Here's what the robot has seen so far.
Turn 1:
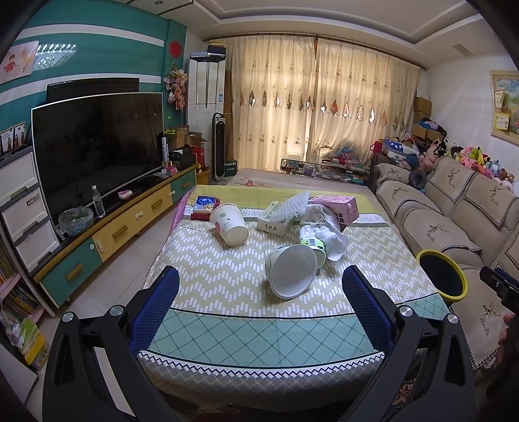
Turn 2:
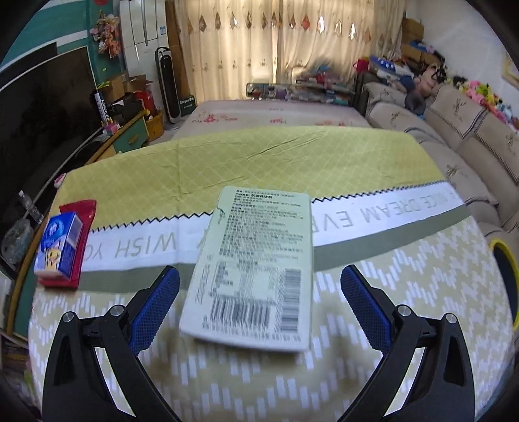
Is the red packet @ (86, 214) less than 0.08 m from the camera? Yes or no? No.
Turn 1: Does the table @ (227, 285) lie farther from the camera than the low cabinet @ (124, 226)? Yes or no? No.
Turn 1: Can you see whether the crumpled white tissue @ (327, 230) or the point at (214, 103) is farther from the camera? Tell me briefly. The point at (214, 103) sits farther back.
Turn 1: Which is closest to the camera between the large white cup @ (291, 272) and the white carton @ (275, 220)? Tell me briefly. It looks like the large white cup is nearer.
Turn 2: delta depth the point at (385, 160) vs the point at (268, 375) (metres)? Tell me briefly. It's 0.136 m deeper.
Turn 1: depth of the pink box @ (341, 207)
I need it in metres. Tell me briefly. Its depth is about 0.392 m.
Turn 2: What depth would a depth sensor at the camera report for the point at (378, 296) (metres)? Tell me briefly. The camera is 0.073 m from the point at (378, 296).
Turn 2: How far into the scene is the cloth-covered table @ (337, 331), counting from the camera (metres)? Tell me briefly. Its depth is about 0.116 m.
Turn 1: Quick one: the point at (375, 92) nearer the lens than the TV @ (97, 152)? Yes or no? No.
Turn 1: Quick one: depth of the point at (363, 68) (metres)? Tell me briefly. Around 2.039 m.
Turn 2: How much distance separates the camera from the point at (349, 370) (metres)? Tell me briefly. Around 0.095 m.
